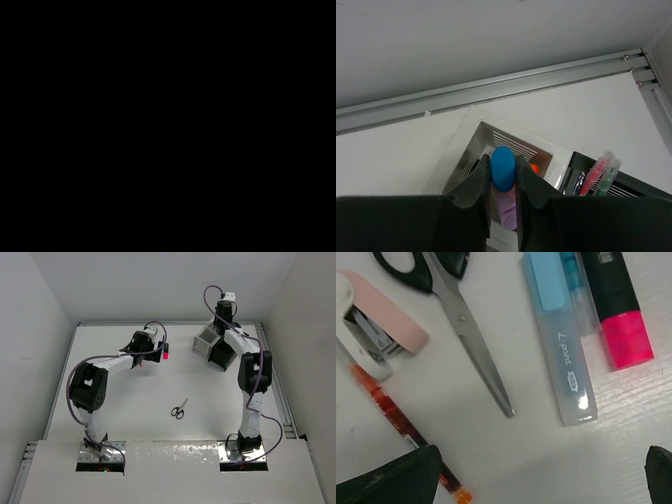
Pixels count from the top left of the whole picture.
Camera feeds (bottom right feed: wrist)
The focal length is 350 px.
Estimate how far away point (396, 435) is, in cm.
22.6
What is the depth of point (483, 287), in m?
0.227
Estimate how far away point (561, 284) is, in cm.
21.7
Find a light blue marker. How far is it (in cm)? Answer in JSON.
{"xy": [561, 343], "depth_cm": 21.7}
